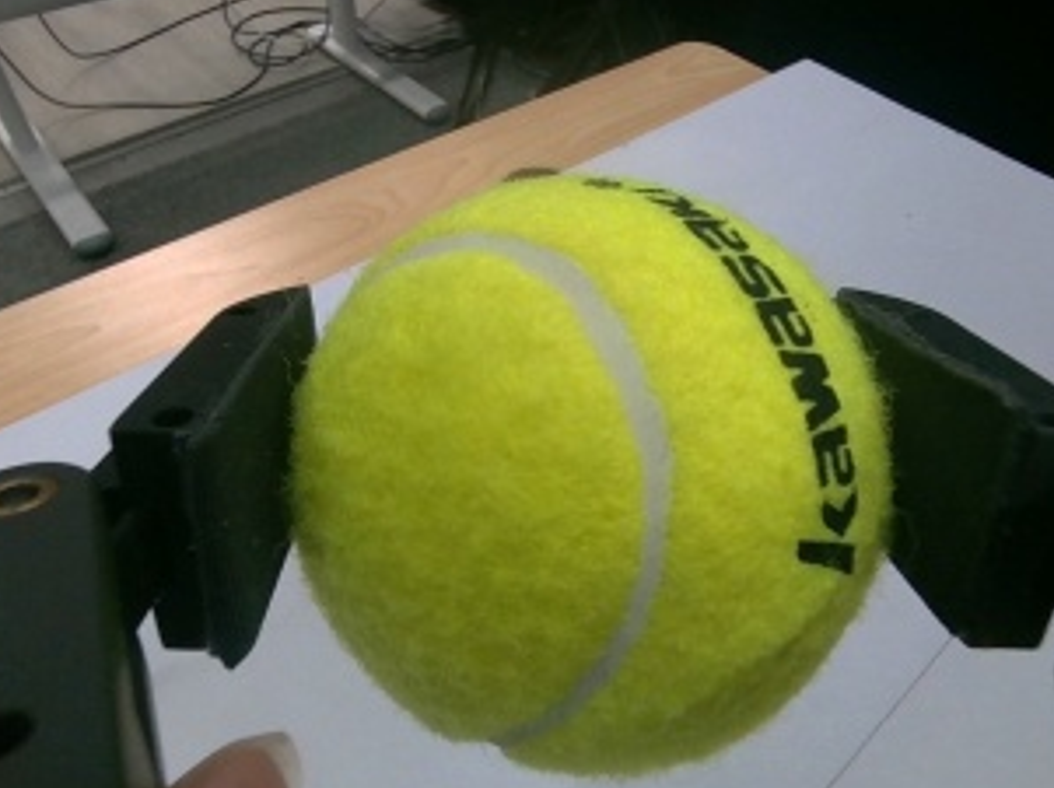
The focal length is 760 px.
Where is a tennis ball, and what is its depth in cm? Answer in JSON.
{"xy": [590, 446], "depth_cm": 7.3}
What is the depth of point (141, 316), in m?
0.38
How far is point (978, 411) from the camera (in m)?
0.08
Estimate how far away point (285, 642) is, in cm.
25.1
